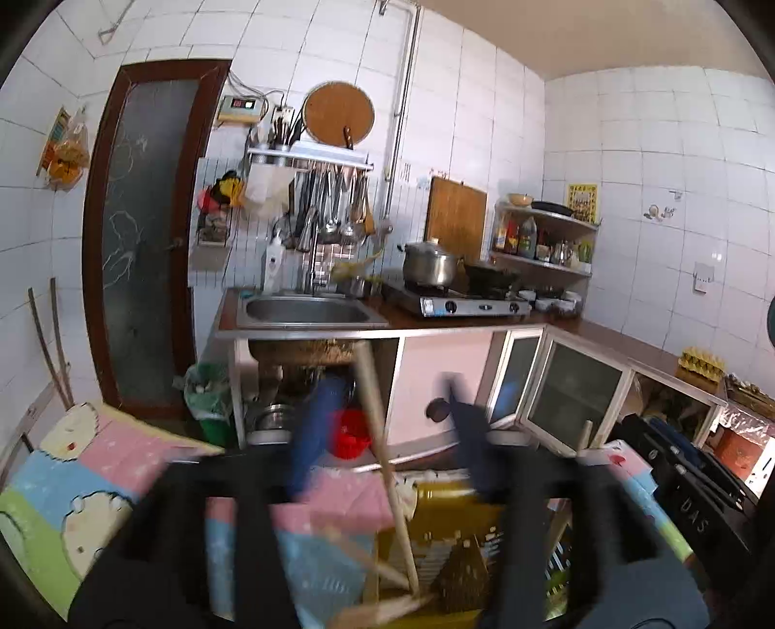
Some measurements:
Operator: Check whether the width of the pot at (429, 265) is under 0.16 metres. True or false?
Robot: false
